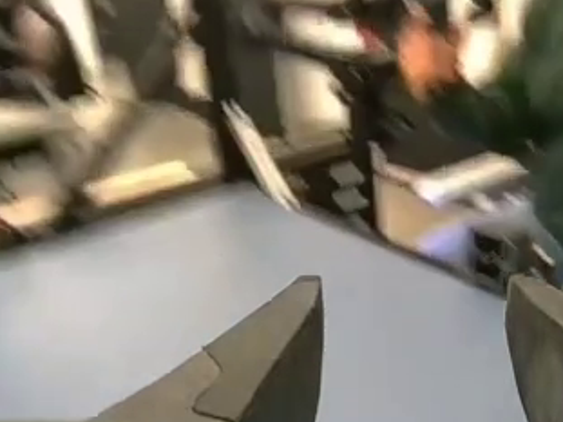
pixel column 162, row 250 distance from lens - 24.3 inches
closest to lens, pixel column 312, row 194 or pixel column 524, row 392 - Pixel column 524, row 392
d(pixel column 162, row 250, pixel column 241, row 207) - 5.1 inches
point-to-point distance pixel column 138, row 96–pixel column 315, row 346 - 26.3 inches
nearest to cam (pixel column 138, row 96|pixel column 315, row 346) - Pixel column 315, row 346
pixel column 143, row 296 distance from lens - 20.9 inches
